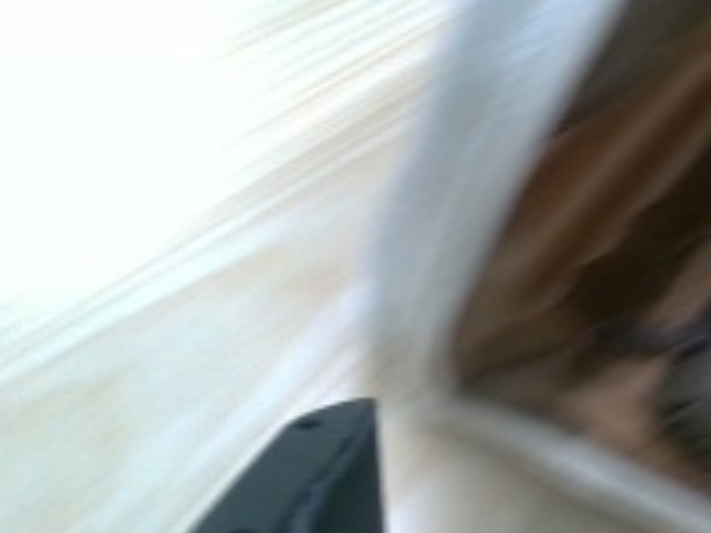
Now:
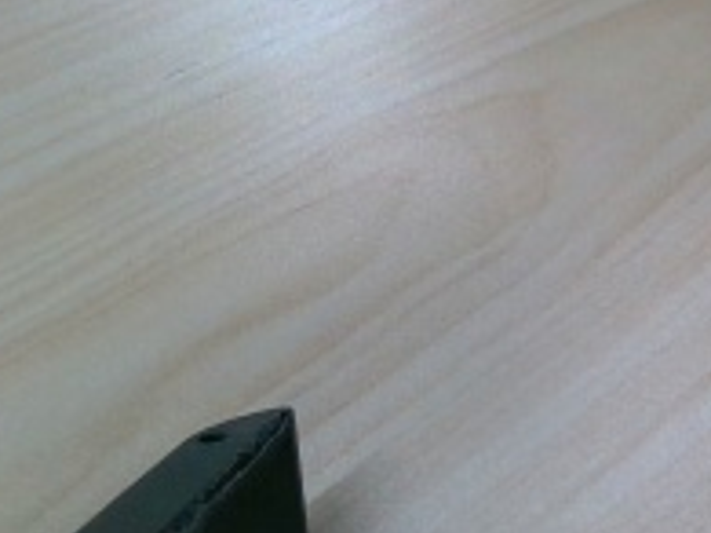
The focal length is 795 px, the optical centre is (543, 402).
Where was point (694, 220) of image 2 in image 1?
hidden
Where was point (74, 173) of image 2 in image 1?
out of view
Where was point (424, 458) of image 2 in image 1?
out of view
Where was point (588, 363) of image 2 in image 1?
out of view
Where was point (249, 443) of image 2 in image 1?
on the gripper
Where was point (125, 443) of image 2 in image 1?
out of view
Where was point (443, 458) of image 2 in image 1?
out of view
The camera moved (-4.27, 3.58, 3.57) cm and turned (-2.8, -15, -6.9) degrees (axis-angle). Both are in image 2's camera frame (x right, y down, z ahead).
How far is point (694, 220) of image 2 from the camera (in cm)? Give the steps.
Match in image 1: hidden, so can't triangulate
Estimated depth ~ 13.4 cm
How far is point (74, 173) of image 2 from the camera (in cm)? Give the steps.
Match in image 1: out of view, so can't triangulate
Estimated depth ~ 13.9 cm
